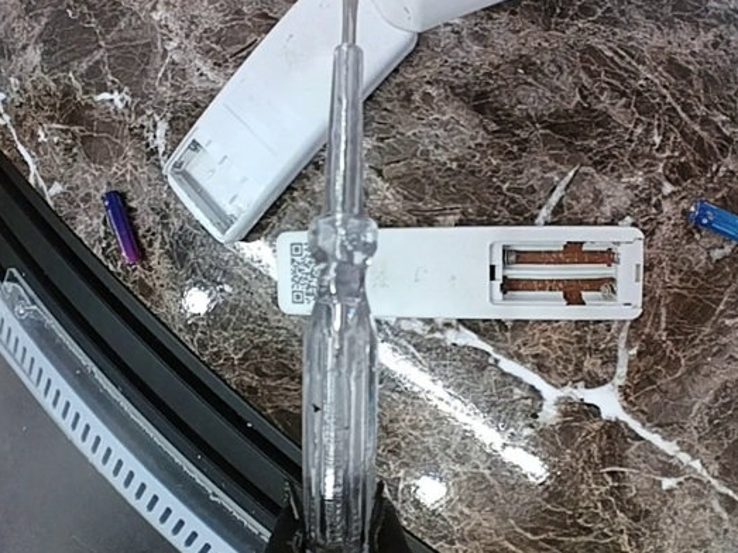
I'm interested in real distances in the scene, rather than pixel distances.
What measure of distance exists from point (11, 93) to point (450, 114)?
1.002ft

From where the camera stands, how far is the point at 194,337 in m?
0.239

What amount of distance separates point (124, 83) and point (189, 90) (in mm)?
50

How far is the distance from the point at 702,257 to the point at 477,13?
0.143 metres

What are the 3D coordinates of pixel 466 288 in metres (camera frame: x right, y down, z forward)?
(0.037, 0.005, 0.181)

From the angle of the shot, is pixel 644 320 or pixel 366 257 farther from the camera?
pixel 644 320

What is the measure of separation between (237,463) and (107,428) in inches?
3.73

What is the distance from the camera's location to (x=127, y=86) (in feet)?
0.775

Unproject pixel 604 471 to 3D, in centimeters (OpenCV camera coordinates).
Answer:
(11.0, 8.9, 19.2)

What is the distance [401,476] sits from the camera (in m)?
0.217

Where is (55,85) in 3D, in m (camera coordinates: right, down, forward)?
(-0.202, -0.126, 0.252)

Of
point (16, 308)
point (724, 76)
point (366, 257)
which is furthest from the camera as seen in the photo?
point (16, 308)

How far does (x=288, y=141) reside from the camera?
19.7 cm

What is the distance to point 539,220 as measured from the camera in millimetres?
191

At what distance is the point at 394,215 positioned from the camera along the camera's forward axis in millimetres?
207

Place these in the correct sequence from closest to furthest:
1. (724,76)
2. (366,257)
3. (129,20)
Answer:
(366,257)
(724,76)
(129,20)

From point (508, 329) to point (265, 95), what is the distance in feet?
0.474

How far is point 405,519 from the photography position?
0.719 ft

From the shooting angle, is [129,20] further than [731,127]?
Yes

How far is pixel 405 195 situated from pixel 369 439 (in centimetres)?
13.8

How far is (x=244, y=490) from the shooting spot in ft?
0.792

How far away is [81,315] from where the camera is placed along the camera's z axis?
0.262m

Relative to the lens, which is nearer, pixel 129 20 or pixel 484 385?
pixel 484 385
